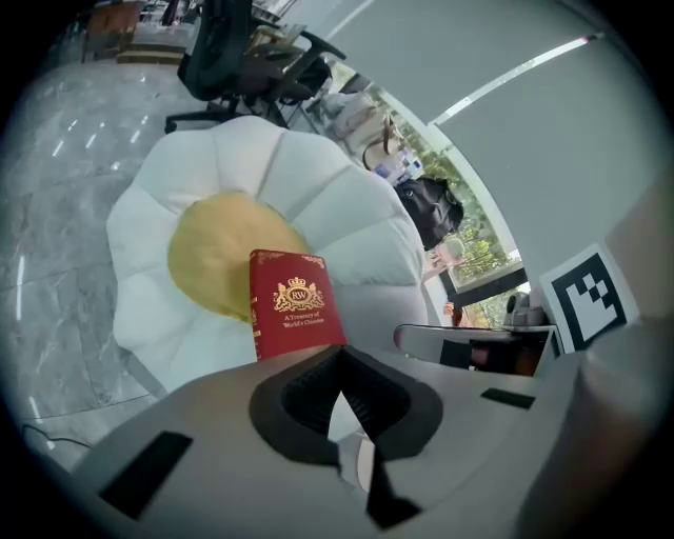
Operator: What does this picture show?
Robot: A gripper is in front of a red book that rests on a large white, petal-shaped cushion with a yellow centre, in a room with a grey tiled floor.
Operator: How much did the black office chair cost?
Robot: The photo can't tell.
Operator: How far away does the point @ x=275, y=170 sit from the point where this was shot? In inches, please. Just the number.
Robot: 16.4
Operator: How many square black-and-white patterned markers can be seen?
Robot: There is one.
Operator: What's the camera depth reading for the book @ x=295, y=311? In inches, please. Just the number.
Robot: 11.4
